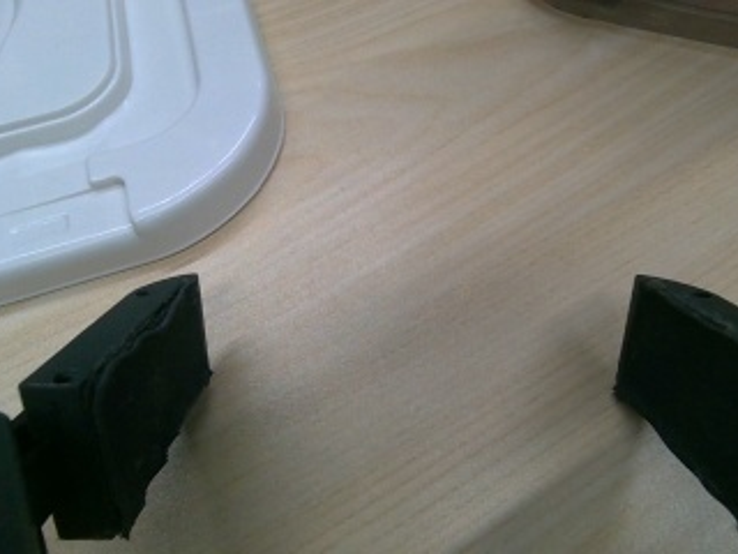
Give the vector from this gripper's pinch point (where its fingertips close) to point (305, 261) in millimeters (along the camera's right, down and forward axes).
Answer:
(-24, -11, 1)

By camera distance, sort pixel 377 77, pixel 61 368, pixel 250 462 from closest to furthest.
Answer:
pixel 61 368 < pixel 250 462 < pixel 377 77

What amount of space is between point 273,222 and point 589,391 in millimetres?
79

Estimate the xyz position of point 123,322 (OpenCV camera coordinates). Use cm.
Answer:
(-3.6, 0.7, 7.3)

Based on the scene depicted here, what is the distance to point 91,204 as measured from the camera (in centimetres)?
10.9

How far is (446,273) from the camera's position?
0.114 m

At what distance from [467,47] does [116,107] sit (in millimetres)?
99

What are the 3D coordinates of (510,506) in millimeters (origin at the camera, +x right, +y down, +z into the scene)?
(26, 42, 91)

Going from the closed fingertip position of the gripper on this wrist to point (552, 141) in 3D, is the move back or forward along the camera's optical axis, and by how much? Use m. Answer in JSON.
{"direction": "forward", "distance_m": 0.018}

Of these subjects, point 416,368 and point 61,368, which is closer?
point 61,368

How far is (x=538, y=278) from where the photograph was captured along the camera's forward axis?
0.113 meters

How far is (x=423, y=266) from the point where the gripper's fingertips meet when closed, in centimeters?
1.0

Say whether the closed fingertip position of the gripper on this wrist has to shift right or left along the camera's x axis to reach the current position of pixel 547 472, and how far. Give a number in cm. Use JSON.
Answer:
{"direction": "right", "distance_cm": 2.4}

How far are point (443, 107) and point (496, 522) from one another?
0.336 feet

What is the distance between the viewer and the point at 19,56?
13.0cm

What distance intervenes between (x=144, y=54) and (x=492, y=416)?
129 millimetres

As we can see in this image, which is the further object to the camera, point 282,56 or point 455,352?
point 282,56

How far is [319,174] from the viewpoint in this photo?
127 mm

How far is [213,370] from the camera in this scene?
103mm

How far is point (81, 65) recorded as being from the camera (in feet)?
0.422

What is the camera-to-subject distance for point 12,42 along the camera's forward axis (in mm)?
133

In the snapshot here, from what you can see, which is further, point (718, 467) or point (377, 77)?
point (377, 77)

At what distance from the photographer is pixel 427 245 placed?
117mm

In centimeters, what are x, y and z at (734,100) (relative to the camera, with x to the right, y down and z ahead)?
(10.2, -4.9, 13.9)

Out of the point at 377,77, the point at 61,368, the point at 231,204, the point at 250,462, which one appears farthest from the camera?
the point at 377,77

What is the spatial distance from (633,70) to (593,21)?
0.023m

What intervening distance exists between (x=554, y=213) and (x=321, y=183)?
0.189ft
